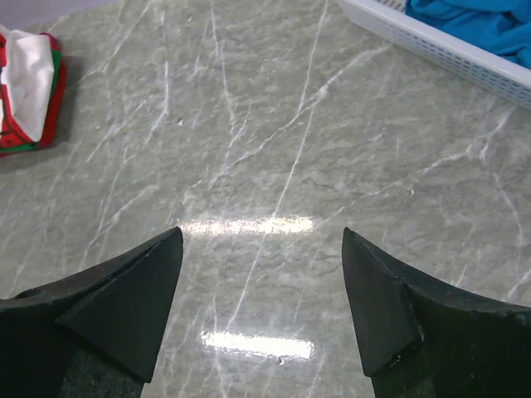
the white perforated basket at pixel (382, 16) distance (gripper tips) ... 12 inches
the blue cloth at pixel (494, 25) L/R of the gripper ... right
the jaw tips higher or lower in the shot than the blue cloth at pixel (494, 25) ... lower
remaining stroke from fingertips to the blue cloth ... 11 inches
